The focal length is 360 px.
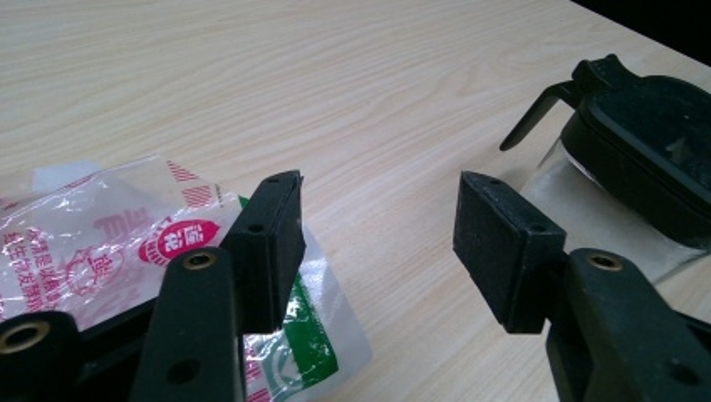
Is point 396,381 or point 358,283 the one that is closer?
point 396,381

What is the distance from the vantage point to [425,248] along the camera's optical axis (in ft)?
0.648

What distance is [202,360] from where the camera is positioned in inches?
1.99

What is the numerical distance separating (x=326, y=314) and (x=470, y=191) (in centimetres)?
5.8

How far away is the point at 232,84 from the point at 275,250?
0.729ft

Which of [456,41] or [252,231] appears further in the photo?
[456,41]

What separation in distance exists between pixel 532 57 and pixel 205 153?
0.319m

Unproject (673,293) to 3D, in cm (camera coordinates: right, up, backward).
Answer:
(17.8, -5.2, -20.0)

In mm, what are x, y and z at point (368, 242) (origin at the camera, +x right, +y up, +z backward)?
(8, -22, -195)

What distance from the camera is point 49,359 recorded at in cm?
5.4

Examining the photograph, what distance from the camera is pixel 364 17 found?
0.362 m

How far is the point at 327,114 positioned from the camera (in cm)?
25.8

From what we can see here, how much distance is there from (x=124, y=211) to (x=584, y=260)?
0.154 metres

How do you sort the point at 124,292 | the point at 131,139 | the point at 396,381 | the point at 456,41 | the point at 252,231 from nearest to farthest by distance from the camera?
the point at 252,231
the point at 124,292
the point at 396,381
the point at 131,139
the point at 456,41

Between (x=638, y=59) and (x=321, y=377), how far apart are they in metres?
0.469

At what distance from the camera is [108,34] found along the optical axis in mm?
285

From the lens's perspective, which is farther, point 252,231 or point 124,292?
point 124,292

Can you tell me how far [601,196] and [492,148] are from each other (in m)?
0.112

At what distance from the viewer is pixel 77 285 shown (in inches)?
5.01

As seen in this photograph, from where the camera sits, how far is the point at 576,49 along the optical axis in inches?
14.96

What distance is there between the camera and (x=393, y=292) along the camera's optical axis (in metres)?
0.179

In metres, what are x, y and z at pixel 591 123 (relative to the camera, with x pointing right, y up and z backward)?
(0.095, 0.031, -0.144)

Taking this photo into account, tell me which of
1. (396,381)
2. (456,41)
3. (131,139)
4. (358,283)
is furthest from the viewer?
(456,41)
